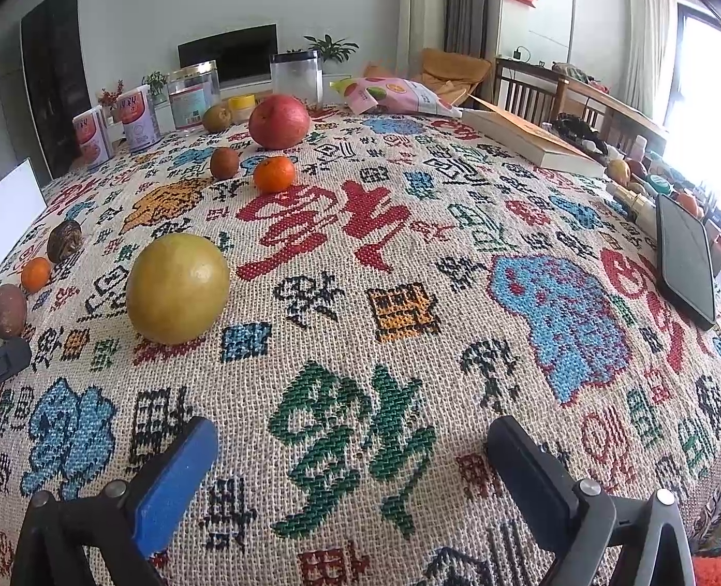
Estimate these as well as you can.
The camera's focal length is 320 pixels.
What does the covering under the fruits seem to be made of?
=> It seems to be made of coarse woven fabric.
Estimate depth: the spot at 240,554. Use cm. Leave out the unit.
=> 7.1
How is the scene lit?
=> Bright daylight from a window on the right
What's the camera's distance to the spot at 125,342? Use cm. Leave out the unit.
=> 13.4
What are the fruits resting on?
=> A table with a patterned cloth
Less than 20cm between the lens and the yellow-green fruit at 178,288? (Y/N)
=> Y.
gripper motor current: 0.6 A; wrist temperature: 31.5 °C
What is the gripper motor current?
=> 0.6 A
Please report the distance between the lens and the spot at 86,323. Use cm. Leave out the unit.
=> 14.1
